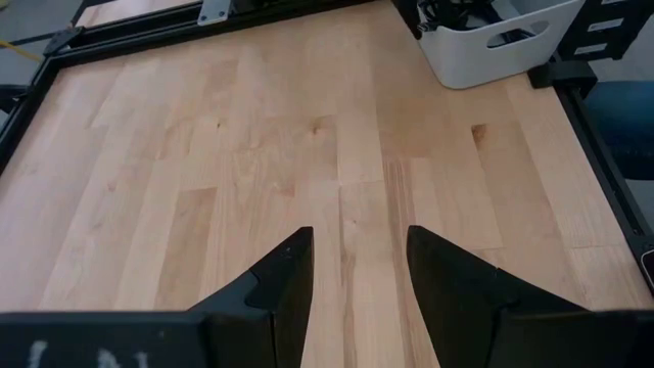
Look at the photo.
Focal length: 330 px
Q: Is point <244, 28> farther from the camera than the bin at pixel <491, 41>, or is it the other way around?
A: Point <244, 28>
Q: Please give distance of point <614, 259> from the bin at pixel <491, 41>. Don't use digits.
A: Twenty-three centimetres
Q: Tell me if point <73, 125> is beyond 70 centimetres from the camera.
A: No
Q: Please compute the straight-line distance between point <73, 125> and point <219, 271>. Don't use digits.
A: Thirty-seven centimetres
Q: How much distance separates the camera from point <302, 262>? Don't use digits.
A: Eight centimetres
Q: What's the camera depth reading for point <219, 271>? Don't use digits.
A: Thirty-two centimetres
